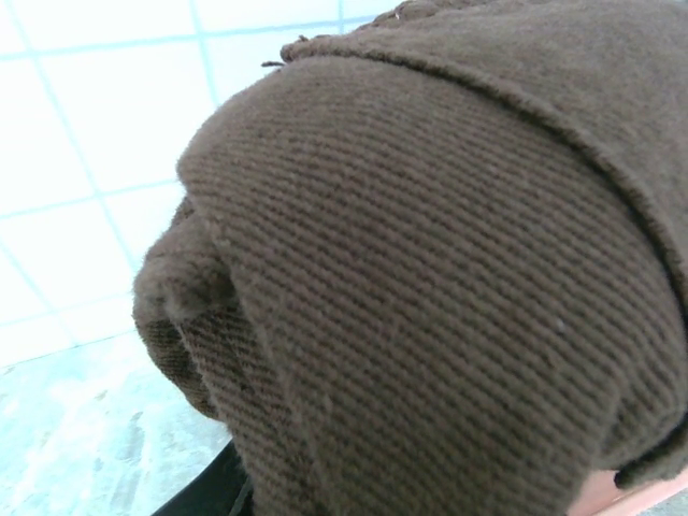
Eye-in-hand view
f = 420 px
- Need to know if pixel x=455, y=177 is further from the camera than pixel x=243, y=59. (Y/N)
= N
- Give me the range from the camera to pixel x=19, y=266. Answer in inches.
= 9.8
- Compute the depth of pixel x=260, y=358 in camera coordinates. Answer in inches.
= 2.4
